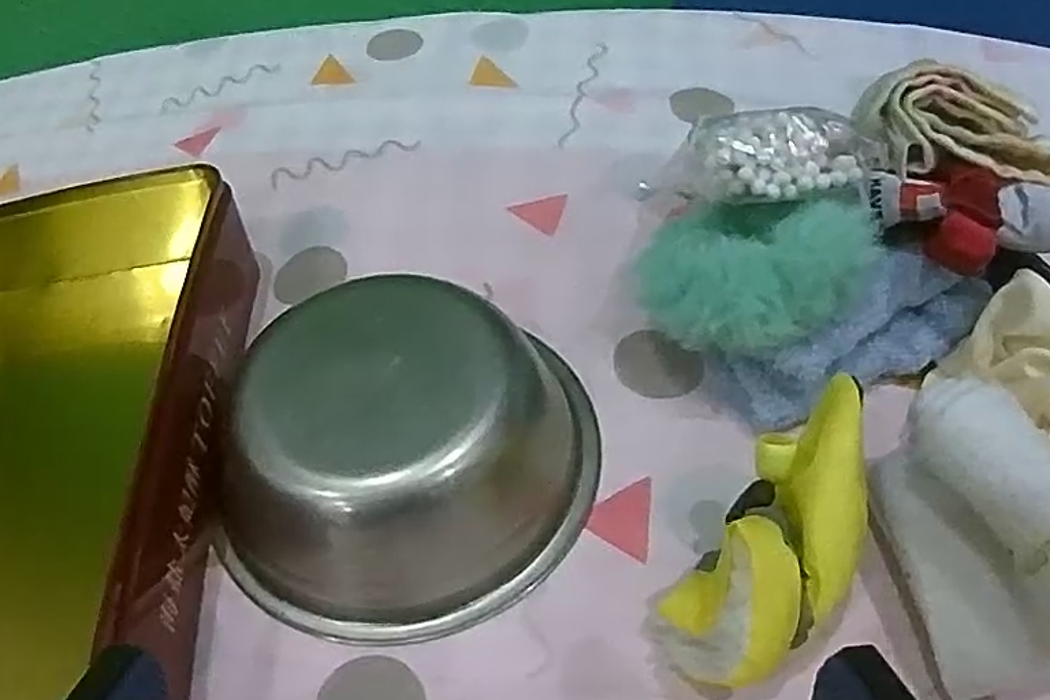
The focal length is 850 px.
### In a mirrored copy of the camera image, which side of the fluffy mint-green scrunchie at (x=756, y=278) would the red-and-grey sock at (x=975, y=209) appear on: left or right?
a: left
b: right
a

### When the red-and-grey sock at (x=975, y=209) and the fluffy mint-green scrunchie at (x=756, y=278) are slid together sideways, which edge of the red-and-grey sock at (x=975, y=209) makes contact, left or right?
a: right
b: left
b

